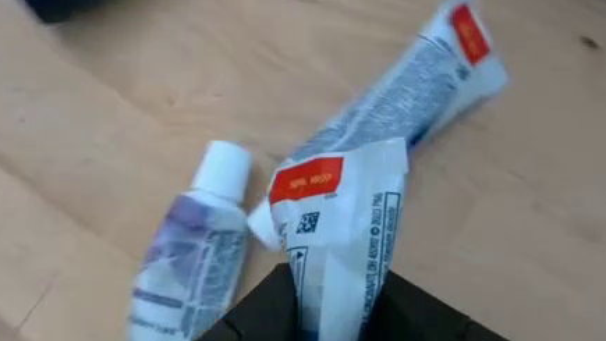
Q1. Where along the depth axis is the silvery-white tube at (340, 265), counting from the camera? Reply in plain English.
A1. From the lens, the silvery-white tube at (340, 265) is about 8.6 cm away.

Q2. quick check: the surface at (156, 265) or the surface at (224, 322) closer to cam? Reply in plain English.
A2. Looking at the surface at (156, 265) and the surface at (224, 322), what sits nearer the lens is the surface at (224, 322).

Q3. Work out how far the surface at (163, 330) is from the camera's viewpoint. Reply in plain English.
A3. The picture puts the surface at (163, 330) at a depth of 14.1 cm.

